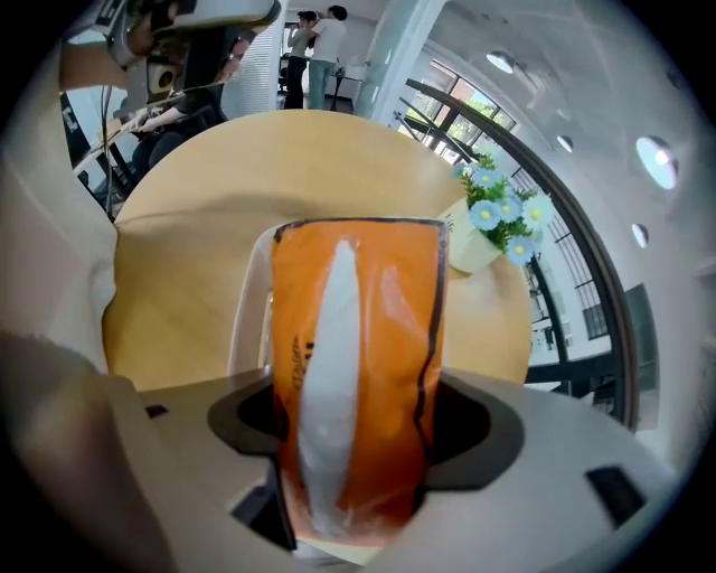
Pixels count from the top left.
Q: Distance of pixel (x=304, y=142) from the lens?
A. 16.1 centimetres
B. 4.6 centimetres
C. 8.6 centimetres
D. 30.0 centimetres
A: D
Q: Report the point-to-point distance between pixel (x=434, y=197) and pixel (x=295, y=157).
A. 3.3 centimetres
B. 14.6 centimetres
C. 7.0 centimetres
D. 30.6 centimetres
A: D
Q: distance from camera to pixel (x=500, y=264)?
A. 32.8 centimetres
B. 15.5 centimetres
A: A
Q: What's the depth of pixel (x=228, y=152) in this frame?
A. 68.9 centimetres
B. 21.7 centimetres
C. 38.7 centimetres
A: B
